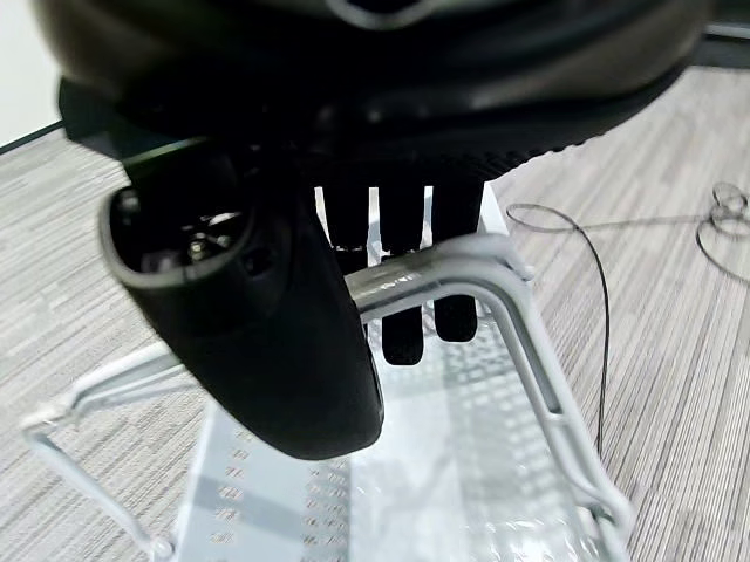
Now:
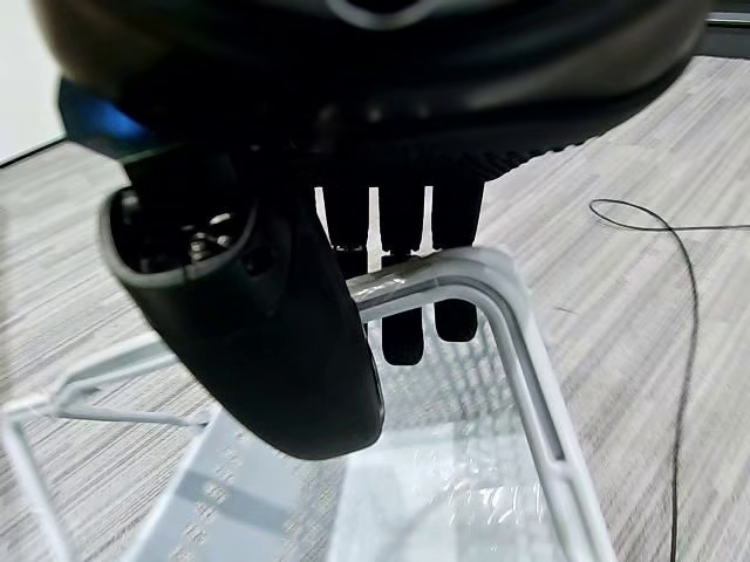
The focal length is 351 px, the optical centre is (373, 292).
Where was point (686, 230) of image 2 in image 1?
[593, 229]
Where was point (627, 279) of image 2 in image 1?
[545, 280]
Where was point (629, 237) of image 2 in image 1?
[544, 239]
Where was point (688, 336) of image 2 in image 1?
[601, 332]
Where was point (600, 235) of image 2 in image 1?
[518, 239]
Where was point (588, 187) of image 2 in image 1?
[506, 194]
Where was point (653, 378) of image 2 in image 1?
[574, 376]
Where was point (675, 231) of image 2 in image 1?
[584, 230]
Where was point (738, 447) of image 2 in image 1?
[654, 436]
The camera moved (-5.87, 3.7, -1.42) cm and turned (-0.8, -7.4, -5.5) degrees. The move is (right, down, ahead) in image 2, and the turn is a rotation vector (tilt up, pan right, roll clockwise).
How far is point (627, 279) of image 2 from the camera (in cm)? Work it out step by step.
Same point in image 1: (545, 280)
Lens distortion: small
Corrected for the turn = (545, 280) rotated by (0.8, 7.4, 5.5) degrees = (606, 294)
Disparity in x = 606 − 627 = -21 px
Pixels from centre = 606 − 373 = 233 px
Depth = (focal length × move right − pixels from centre × move ahead) ÷ disparity = (351 × (-5.87) − 233 × (-1.42)) ÷ (-21) = (-2060.37 − (-330.86)) ÷ (-21) = -1729.51 ÷ (-21) = 82.4 cm
